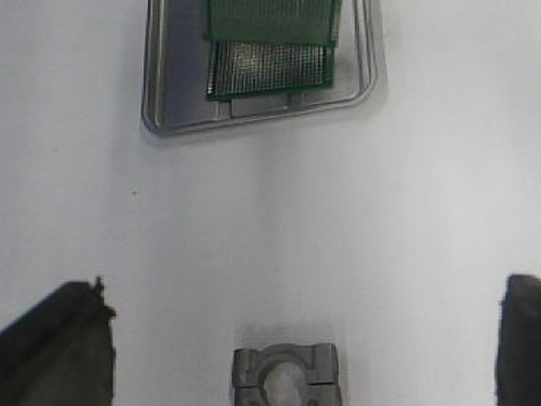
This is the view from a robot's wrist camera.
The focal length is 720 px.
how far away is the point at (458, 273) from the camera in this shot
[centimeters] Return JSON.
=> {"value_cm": 36.1}
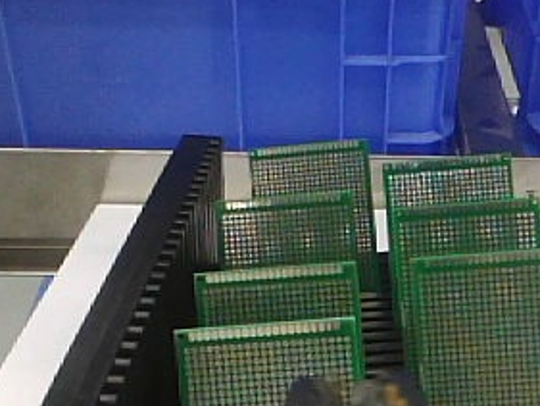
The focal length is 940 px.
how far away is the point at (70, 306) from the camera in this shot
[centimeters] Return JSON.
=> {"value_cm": 50.1}
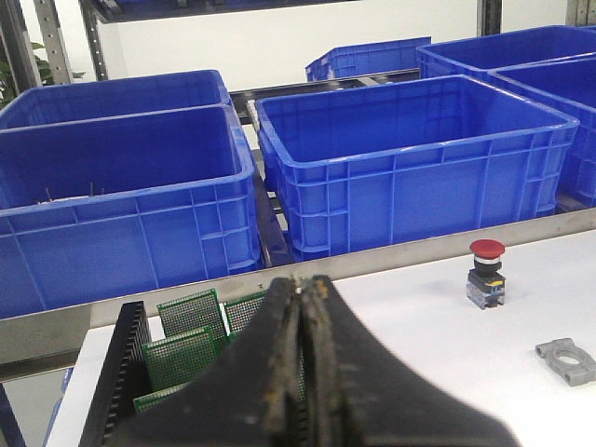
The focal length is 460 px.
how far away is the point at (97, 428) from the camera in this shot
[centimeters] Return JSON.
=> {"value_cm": 31.3}
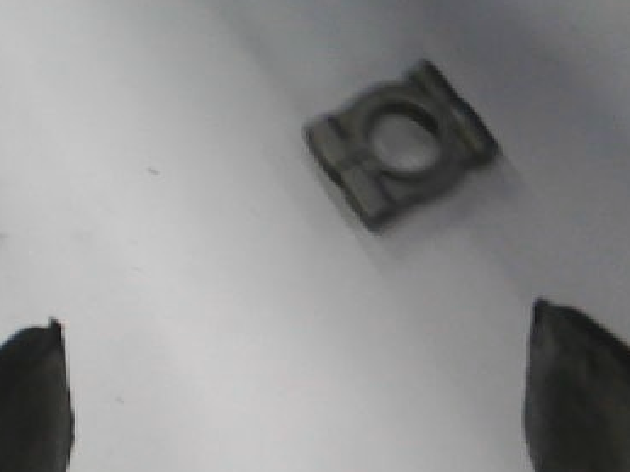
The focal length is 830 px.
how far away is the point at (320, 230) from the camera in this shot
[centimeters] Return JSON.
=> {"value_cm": 27.8}
